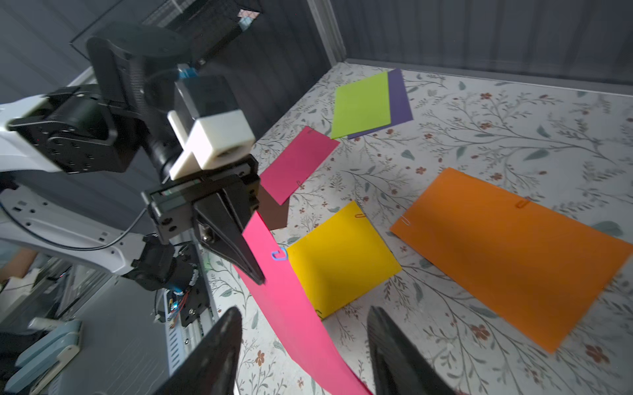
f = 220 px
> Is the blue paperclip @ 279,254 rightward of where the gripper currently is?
no
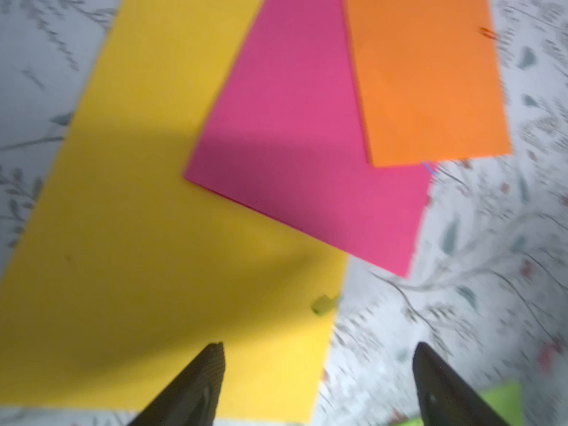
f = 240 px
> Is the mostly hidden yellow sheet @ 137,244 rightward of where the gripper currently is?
no
